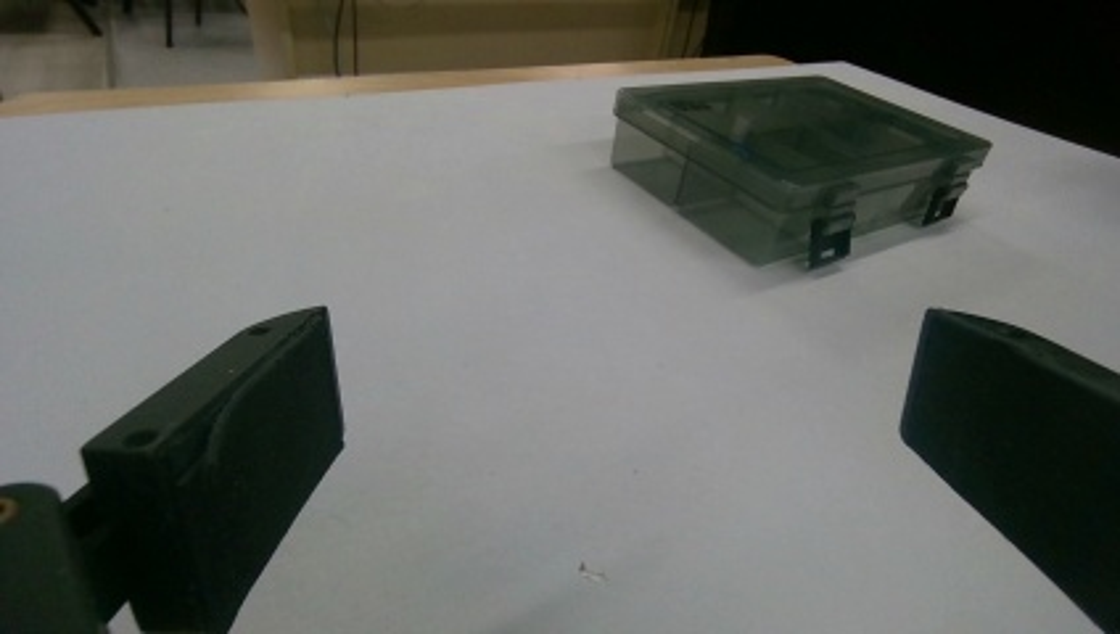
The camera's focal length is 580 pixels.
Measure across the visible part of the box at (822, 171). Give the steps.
Real span: about 21.3 cm
Edges: (619, 171), (973, 171)
Span in pixels = 973 - 619 = 354 px
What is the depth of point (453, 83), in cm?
50.7
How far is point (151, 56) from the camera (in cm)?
235.5
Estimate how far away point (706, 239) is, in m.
0.305
